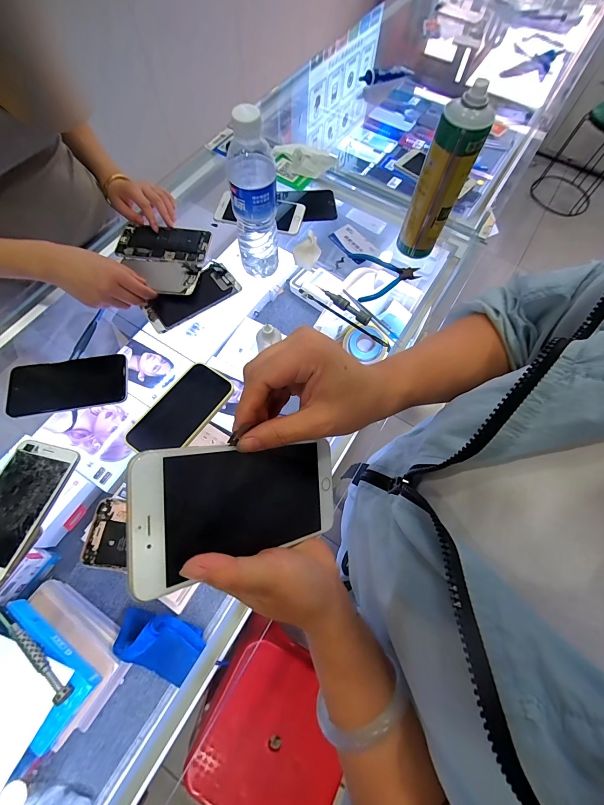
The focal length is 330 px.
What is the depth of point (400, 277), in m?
0.55
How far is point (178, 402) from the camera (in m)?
0.44
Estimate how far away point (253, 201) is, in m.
0.42
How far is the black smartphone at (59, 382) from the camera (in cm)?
46.0
